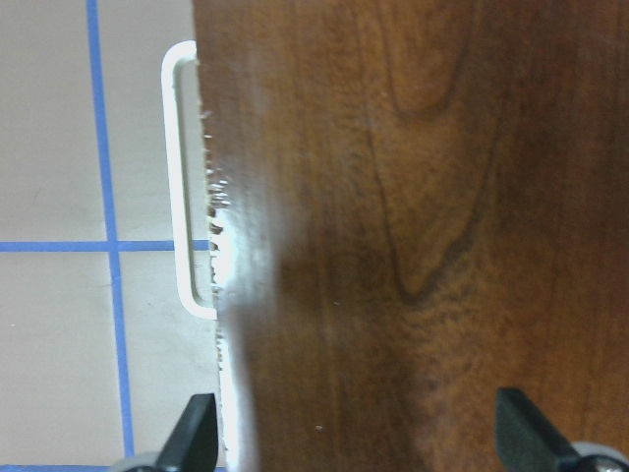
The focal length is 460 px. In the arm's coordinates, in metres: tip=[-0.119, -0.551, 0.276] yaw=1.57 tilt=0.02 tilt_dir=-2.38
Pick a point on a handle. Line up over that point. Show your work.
Handle: at (182, 53)
Going straight down, the gripper lands at: (343, 329)
Offset right in the image ≈ -0.090 m
Offset up in the image ≈ 0.157 m
Image right, in the arm's axes = (cos(yaw), sin(yaw)) = (cos(1.57), sin(1.57)) = (0.001, 1.000)
Image up, in the arm's axes = (-sin(yaw), cos(yaw)) = (-1.000, 0.001)
Move = offset right × image right + offset up × image up = -0.090 × (0.001, 1.000) + 0.157 × (-1.000, 0.001) = (-0.157, -0.090) m
Goal = tip + move = (-0.119, -0.551) + (-0.157, -0.090) = (-0.276, -0.641) m
Distance to move = √((-0.157)² + (-0.090)²) = 0.181 m
Lined up before the move (within 0.02 m)? 0.181 ≥ 0.02, so no
